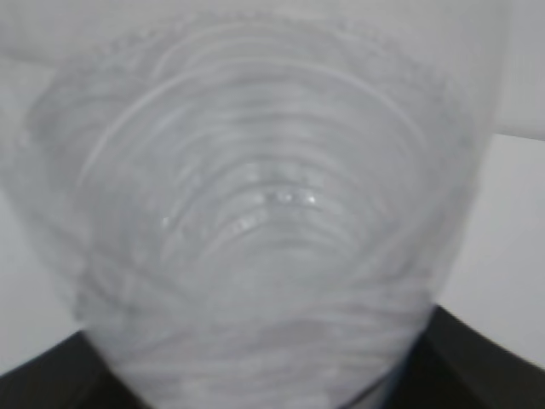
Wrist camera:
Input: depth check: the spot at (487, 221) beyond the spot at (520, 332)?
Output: yes
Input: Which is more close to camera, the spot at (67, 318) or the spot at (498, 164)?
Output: spot at (67, 318)
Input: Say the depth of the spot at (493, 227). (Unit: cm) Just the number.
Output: 33.7
